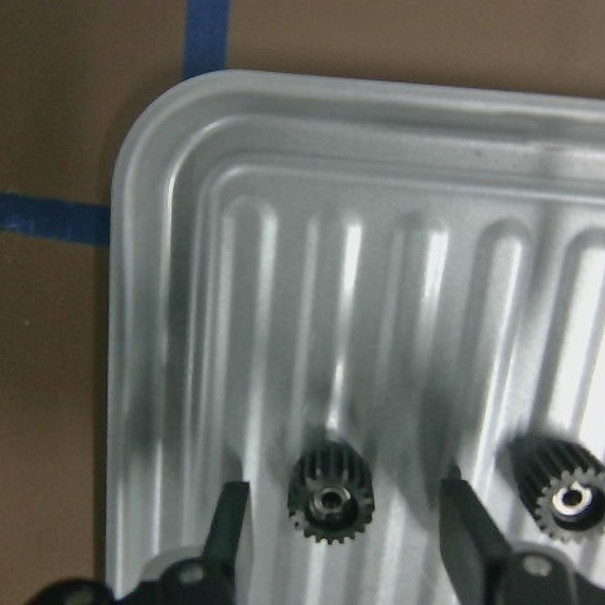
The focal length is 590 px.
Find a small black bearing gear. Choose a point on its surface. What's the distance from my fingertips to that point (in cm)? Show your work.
Where the fingertips would meet: pixel (344, 513), depth ≈ 16.0 cm
Small black bearing gear: pixel (330, 497), depth ≈ 14.6 cm
Forward = object depth - fingertip depth = 14.6 - 16.0 = -1.4 cm
Right of the fingertips ≈ -0.4 cm
Down from the fingertips ≈ -0.9 cm
Straight-line distance = √(forward² + right² + down²) = √((-1.4)² + (-0.4)² + (-0.9)²) = 1.7 cm
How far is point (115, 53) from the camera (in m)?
0.136
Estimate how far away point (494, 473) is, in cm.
14.9
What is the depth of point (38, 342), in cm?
15.3
